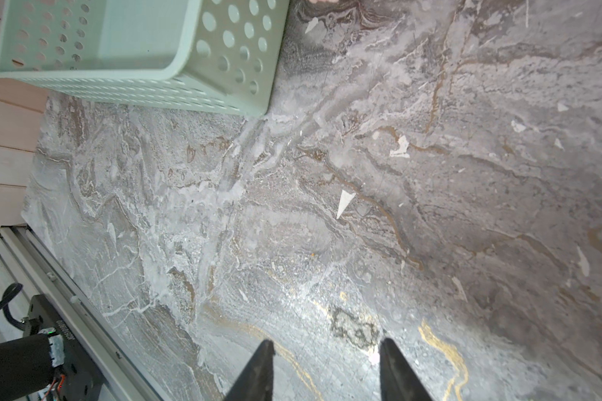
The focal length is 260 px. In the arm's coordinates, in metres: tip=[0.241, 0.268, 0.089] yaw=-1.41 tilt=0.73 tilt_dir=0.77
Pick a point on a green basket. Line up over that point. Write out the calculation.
Green basket: at (197, 88)
Where the gripper would land: (324, 354)
Error right in the picture ≈ -0.094 m
Error up in the picture ≈ 0.126 m
Picture right, in the arm's axes = (cos(yaw), sin(yaw)) = (cos(-1.41), sin(-1.41)) = (0.160, -0.987)
Picture up, in the arm's axes = (-sin(yaw), cos(yaw)) = (0.987, 0.160)
Move = error right × picture right + error up × picture up = -0.094 × (0.160, -0.987) + 0.126 × (0.987, 0.160) = (0.109, 0.113) m
Goal = tip + move = (0.241, 0.268) + (0.109, 0.113) = (0.350, 0.381) m
Length of the move = √(0.109² + 0.113²) = 0.157 m
Lined up already (within 0.02 m)? 0.157 ≥ 0.02, so no
